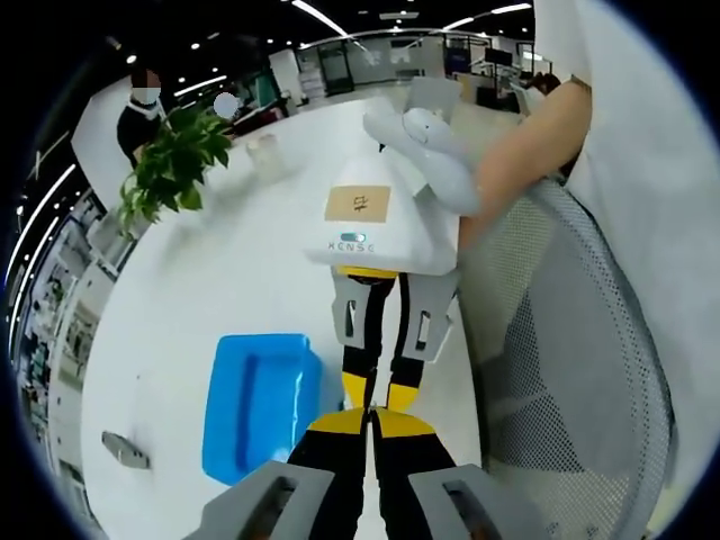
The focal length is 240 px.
### So how far away from us is the spot at pixel (545, 430) in this picture in inches?
6.0 in.

### How far is the spot at pixel (270, 143) from me, looking through this camera in inches?
It's about 17.8 in away.

### Less than 9 in between the lens and the spot at pixel (263, 206)? (Y/N)
N

### between the spot at pixel (559, 396) and the spot at pixel (404, 249) which is further from camera
My answer is the spot at pixel (559, 396).

### distance camera the spot at pixel (465, 201)
In inches, please.
The spot at pixel (465, 201) sits about 2.9 in away.

### Say the depth of the spot at pixel (183, 401). In inches, please.
Somewhere near 9.6 in.

### What is the direct line distance between the spot at pixel (263, 206) and the spot at pixel (465, 201) in inches?
About 20.6 in apart.

